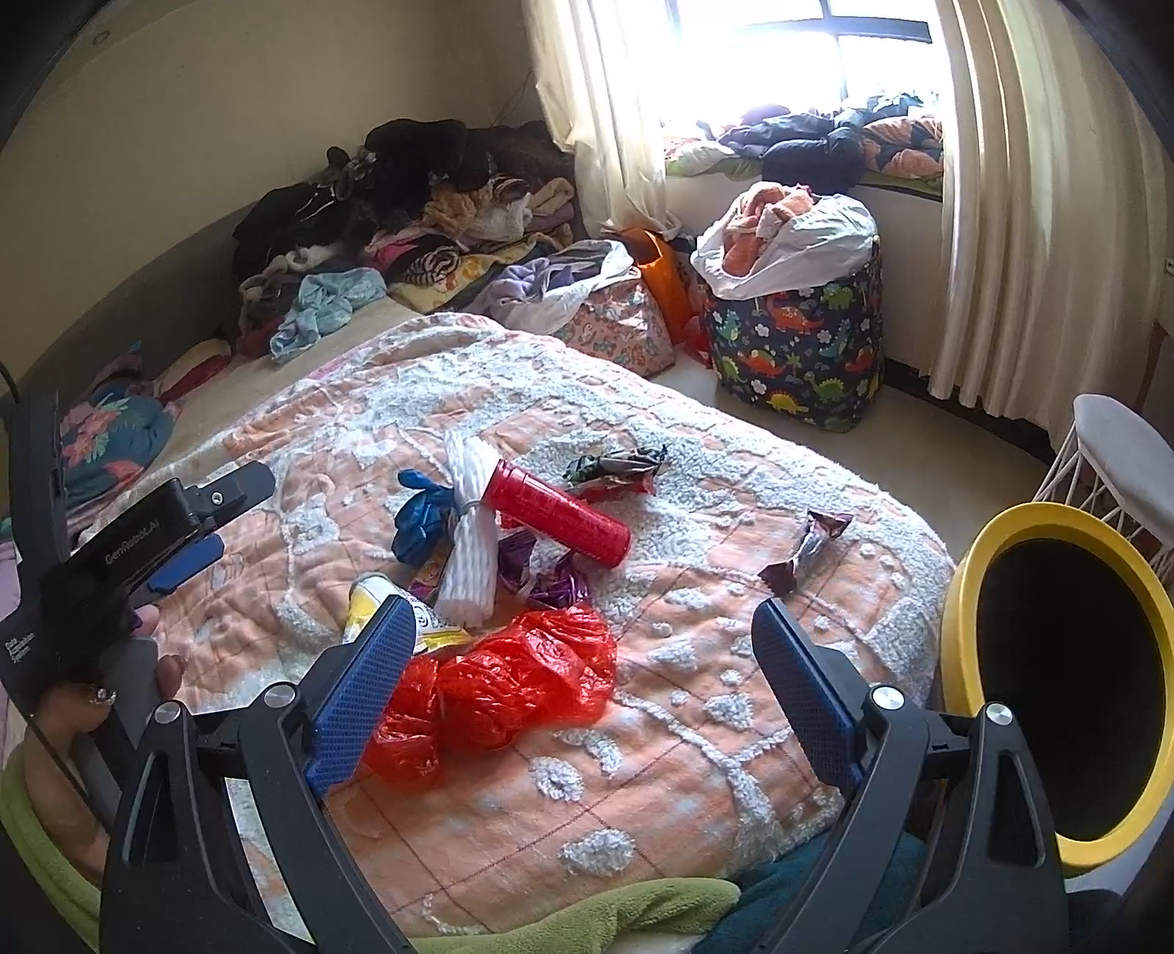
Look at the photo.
What's the red tube's width? (Unit: inches) Round it. Digits only.
1
What's your best estimate of how long the red tube is? (Unit: inches) Round it. Digits only.
4
How far off is the red plastic bag at column 548, row 671 from whoever took this picture? (Unit: inches) Round it. Digits only.
8
